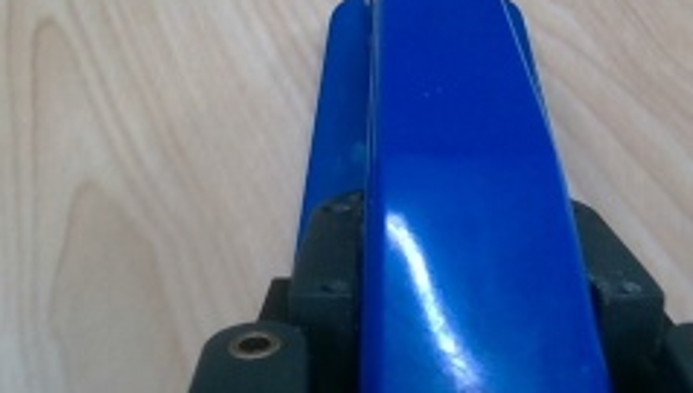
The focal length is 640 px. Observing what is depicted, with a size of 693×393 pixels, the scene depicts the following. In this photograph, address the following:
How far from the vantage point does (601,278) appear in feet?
0.248

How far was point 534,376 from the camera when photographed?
0.217 feet

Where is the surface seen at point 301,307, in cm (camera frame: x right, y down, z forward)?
(-0.5, 1.3, 7.6)

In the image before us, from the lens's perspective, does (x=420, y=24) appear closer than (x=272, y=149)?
Yes

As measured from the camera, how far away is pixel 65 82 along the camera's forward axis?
6.54 inches

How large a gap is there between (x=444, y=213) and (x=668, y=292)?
0.070 meters

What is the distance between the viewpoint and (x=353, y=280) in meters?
0.079

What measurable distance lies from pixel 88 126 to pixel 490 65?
0.333ft

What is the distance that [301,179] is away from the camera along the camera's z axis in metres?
0.144

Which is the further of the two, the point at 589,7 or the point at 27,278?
the point at 589,7

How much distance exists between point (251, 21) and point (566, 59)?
84mm

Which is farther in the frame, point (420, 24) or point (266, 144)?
point (266, 144)

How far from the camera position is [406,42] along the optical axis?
0.111 m

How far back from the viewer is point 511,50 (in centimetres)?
10.7

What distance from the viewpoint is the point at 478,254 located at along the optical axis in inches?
3.03

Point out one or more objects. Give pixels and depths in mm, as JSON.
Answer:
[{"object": "blue stapler", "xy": [467, 260], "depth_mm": 77}]

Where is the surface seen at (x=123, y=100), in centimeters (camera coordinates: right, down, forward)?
(-5.5, -2.4, 16.2)

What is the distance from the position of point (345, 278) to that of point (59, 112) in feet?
0.368
